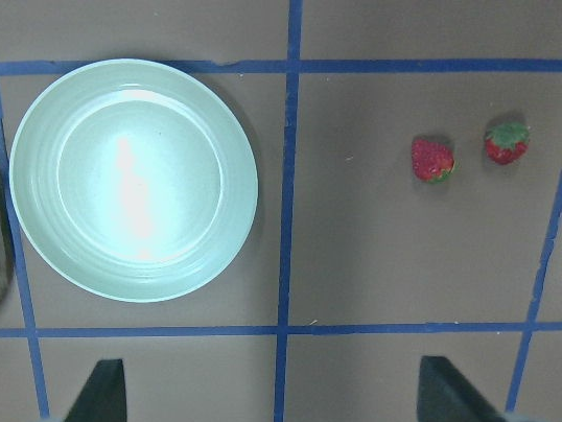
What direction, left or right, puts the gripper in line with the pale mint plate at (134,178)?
left
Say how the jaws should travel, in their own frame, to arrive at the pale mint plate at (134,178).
left by 0.102 m, up by 0.045 m and forward by 0.260 m
